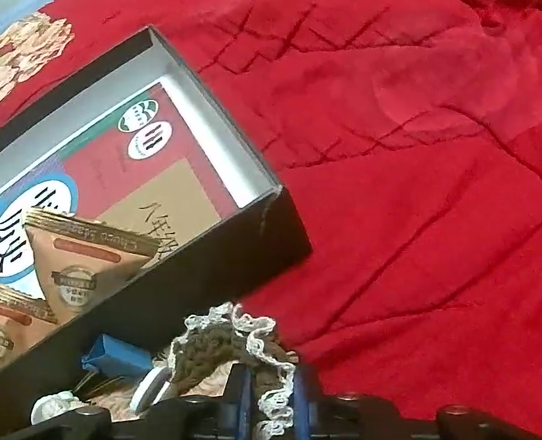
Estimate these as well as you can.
Query: Please give distance of the spot at pixel 205,204 from the spot at pixel 248,308. (in millimeters) No need to be exact.
Result: 64 mm
Query: how far between the spot at pixel 321,340 and the spot at pixel 344,256
(in millimeters) No need to be exact.
Result: 37 mm
Query: Which is closer: the spot at pixel 321,340, the spot at pixel 367,423?
Result: The spot at pixel 367,423
Query: Determine whether the spot at pixel 482,2 is positioned at a distance of less than 200 mm from the camera. (Y/N)
Result: N
Query: From where the camera is, is the spot at pixel 205,204 the more distant one compared to the spot at pixel 487,128? (Y/N)
Result: Y
Query: Compute the depth of the spot at pixel 248,308 in camera coordinates. (in millimeters) No need to be exact.
Result: 192 mm
